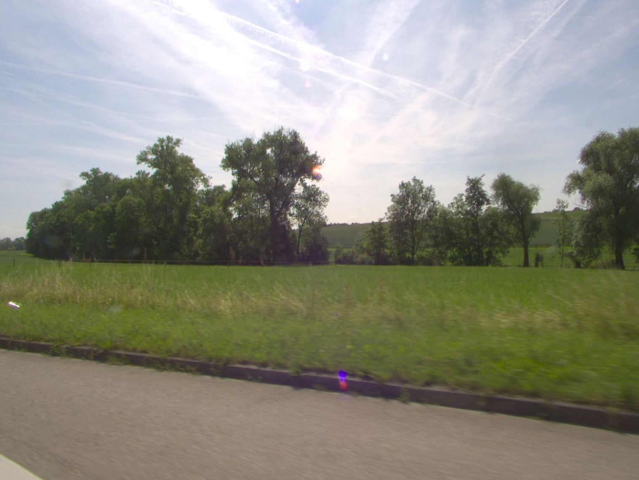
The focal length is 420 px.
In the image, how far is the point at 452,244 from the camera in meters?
72.3

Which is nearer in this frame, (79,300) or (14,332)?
(14,332)

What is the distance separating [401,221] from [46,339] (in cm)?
7528

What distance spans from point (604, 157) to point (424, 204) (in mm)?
29363

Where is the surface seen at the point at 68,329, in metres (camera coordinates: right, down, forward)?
(-3.98, 1.37, 6.64)

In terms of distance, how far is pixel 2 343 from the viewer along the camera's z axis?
265 inches

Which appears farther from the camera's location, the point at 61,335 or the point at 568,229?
the point at 568,229

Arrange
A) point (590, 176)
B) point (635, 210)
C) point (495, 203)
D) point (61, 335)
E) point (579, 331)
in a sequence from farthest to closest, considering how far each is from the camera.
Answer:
point (495, 203), point (590, 176), point (635, 210), point (61, 335), point (579, 331)

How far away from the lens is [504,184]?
67177mm

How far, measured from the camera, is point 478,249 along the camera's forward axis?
2843 inches

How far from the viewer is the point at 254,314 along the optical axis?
7.62m

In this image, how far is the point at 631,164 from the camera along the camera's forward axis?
184ft

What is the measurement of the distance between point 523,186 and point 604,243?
45.0 ft

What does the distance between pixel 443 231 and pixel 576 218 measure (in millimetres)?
20968

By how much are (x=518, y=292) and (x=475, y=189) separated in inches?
2198

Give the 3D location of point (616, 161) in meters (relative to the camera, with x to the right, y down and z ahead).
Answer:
(42.46, -10.81, 59.15)

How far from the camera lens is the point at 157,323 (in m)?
6.68

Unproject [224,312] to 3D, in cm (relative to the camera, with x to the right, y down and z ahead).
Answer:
(-179, 132, 781)

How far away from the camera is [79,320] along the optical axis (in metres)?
7.05

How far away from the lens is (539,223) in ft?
203

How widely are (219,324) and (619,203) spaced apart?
7171 centimetres

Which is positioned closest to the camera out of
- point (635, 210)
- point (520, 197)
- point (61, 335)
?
point (61, 335)

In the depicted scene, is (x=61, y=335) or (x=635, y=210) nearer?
(x=61, y=335)
